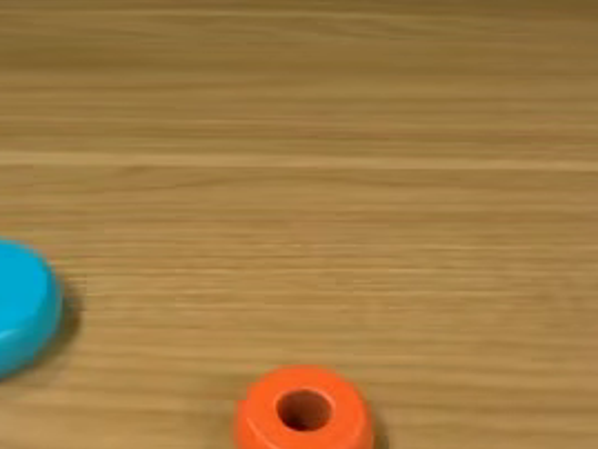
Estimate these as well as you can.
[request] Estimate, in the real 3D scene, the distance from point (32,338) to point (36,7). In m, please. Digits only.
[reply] 0.317
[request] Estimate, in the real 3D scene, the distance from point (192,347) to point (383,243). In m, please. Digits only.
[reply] 0.102
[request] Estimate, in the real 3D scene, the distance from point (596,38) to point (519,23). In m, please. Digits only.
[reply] 0.049
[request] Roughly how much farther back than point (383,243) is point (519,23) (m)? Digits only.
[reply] 0.196
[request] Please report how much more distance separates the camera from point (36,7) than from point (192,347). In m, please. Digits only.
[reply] 0.230
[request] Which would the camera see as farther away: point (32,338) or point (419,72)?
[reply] point (419,72)
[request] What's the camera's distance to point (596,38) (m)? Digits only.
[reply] 0.559
